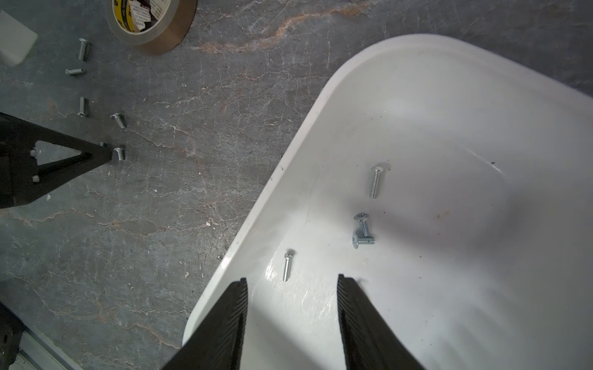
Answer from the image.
Which vertical adjustment, up or down in the camera picture, aims the jaws straight at the tape roll at [159, 37]?
=> up
The tape roll at [159, 37], relative to the gripper: left side or right side?
=> left
how far forward along the gripper's pointing direction is the slim screw at [287, 255] relative to the finger tips
Answer in cm.
=> 6.9
